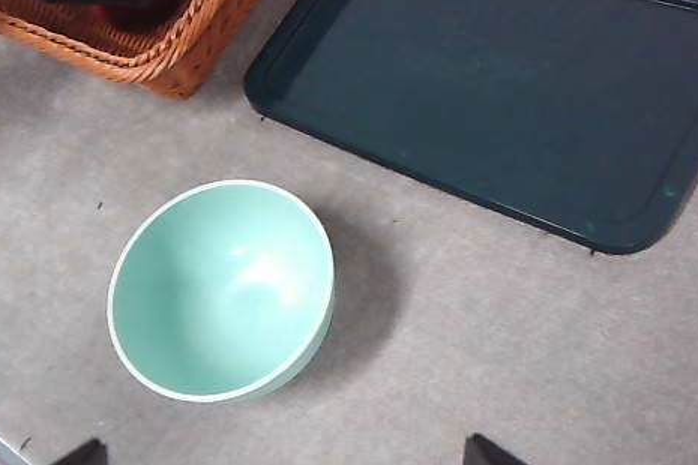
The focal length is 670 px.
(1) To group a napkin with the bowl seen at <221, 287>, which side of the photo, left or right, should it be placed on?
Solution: left
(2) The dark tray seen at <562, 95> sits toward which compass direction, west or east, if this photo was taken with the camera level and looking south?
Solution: west
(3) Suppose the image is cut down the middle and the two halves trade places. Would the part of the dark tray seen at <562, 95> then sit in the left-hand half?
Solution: yes
